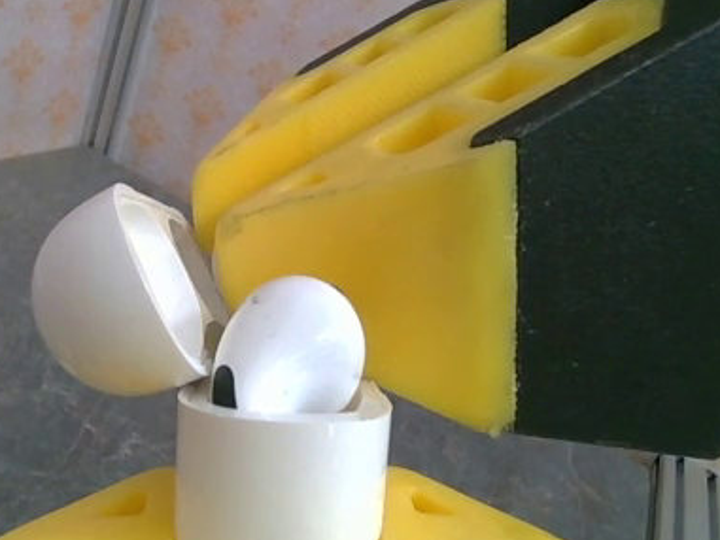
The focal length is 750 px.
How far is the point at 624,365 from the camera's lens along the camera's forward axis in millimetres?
91

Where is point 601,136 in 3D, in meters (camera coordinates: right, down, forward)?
(0.025, -0.014, 0.080)

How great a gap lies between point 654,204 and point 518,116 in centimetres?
1.8

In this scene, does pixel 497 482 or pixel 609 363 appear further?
pixel 497 482

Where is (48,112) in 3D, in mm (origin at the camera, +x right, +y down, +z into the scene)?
(-364, -185, 825)

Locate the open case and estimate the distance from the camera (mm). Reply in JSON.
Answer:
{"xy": [280, 472], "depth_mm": 64}

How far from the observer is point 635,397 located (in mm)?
93

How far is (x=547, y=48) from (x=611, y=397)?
0.145 feet

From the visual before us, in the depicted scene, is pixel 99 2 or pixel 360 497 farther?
pixel 99 2

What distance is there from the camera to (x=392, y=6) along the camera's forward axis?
0.747m

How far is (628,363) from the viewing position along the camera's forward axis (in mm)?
91

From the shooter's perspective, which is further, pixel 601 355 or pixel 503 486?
pixel 503 486

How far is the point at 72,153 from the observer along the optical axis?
0.832 m

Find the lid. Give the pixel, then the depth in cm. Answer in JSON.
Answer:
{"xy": [116, 282], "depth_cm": 6.2}

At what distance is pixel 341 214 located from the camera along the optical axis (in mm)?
86

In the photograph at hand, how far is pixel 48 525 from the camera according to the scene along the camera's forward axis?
0.228 feet

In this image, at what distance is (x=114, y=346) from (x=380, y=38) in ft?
0.290

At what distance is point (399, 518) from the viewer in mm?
76

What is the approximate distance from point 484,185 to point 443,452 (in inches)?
21.99
